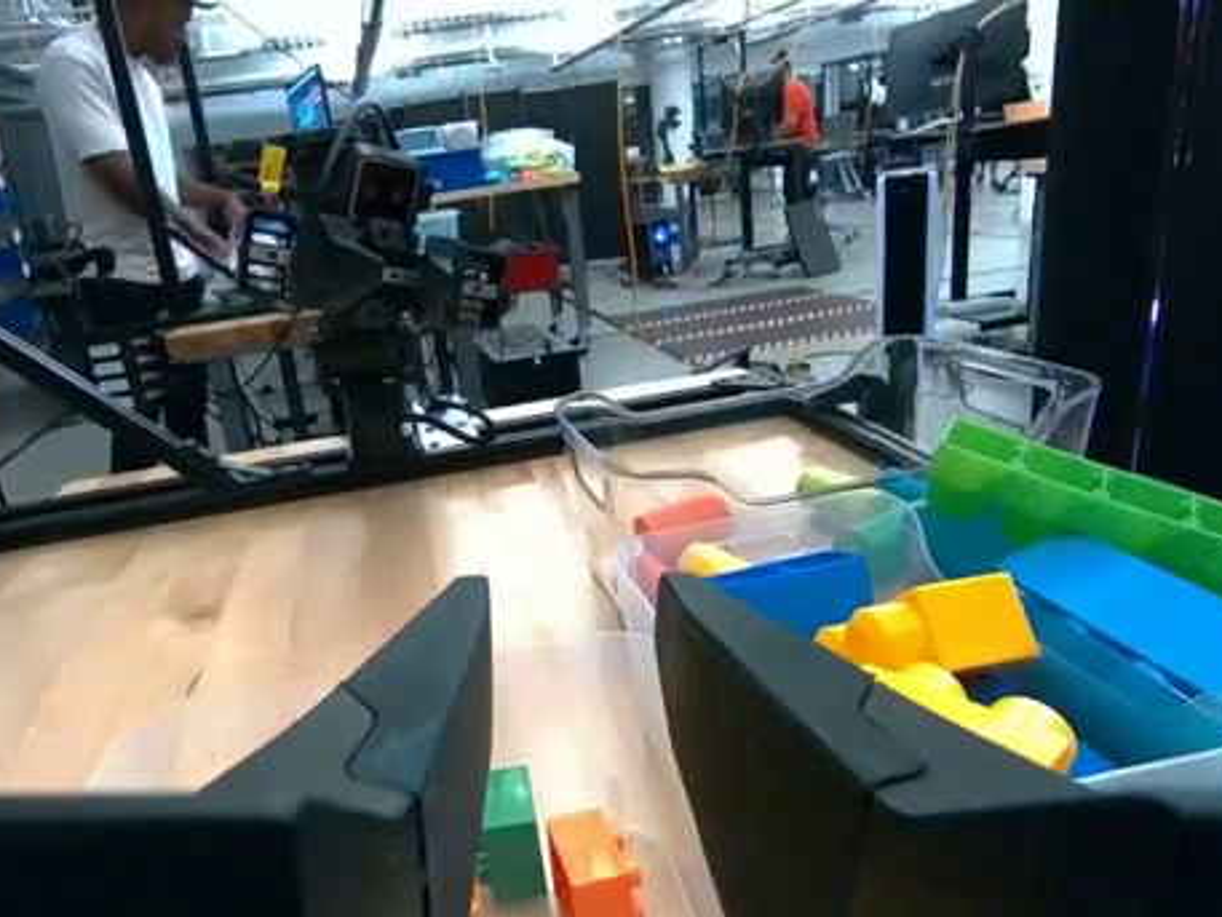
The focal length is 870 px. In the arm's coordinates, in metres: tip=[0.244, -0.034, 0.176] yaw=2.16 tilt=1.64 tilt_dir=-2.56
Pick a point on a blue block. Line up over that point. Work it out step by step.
Blue block: at (806, 589)
Spot straight below the gripper: below the image
Gap right in the image ≈ 0.114 m
Gap up in the image ≈ 0.243 m
Image right, in the arm's axes = (cos(yaw), sin(yaw)) = (cos(2.16), sin(2.16)) = (-0.556, 0.831)
Image up, in the arm's axes = (-sin(yaw), cos(yaw)) = (-0.831, -0.556)
Move = gap right × image right + gap up × image up = 0.114 × (-0.556, 0.831) + 0.243 × (-0.831, -0.556) = (-0.265, -0.040) m
New position = tip + move = (0.244, -0.034) + (-0.265, -0.040) = (-0.021, -0.074) m
Distance to move = √((-0.265)² + (-0.040)²) = 0.268 m
Already lined up (within 0.02 m)? 0.268 ≥ 0.02, so no
